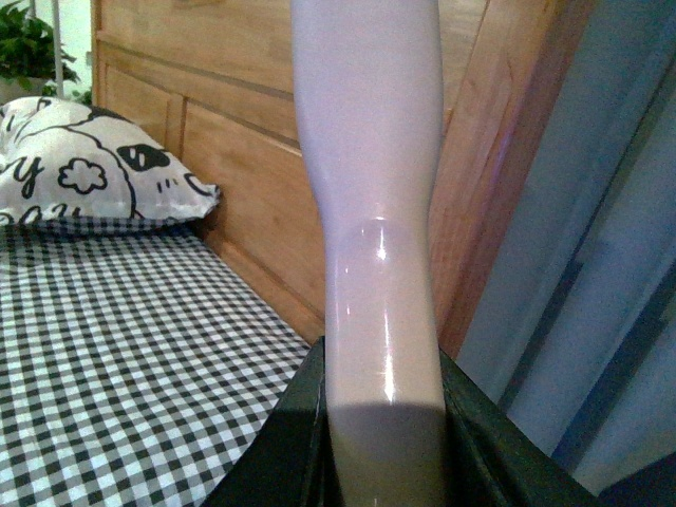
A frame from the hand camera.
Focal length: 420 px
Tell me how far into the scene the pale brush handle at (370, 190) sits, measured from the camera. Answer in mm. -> 91 millimetres
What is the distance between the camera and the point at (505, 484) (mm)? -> 60 millimetres
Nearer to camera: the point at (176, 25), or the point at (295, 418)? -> the point at (295, 418)
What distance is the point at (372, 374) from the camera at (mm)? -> 75 millimetres
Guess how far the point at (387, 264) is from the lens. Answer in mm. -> 84 millimetres
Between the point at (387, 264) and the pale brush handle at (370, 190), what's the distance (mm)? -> 17 millimetres
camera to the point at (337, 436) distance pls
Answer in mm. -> 74 millimetres
